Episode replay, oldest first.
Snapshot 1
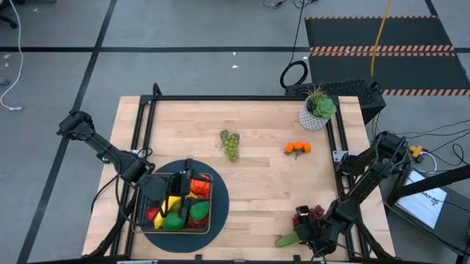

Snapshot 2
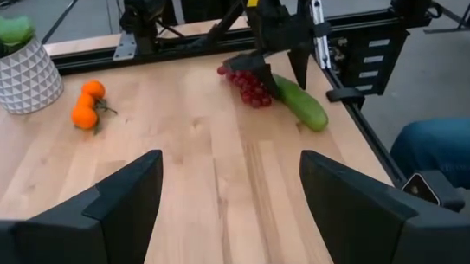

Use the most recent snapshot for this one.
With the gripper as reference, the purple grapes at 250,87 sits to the right.
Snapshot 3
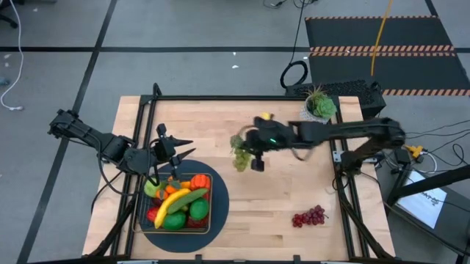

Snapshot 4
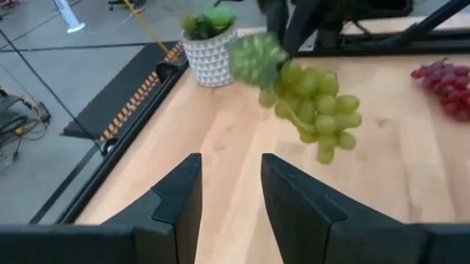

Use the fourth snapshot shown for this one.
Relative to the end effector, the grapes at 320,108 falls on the right.
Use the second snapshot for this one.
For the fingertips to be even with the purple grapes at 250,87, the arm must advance forty centimetres.
